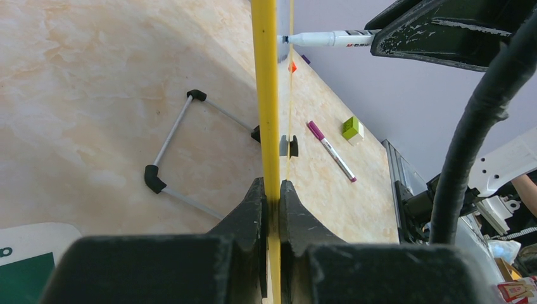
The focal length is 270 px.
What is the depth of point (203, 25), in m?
0.463
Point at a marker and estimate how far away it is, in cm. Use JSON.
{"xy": [312, 126], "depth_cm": 52.8}
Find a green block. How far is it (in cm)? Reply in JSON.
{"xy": [351, 126], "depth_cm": 62.6}
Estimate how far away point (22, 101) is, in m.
0.200
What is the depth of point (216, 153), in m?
0.310
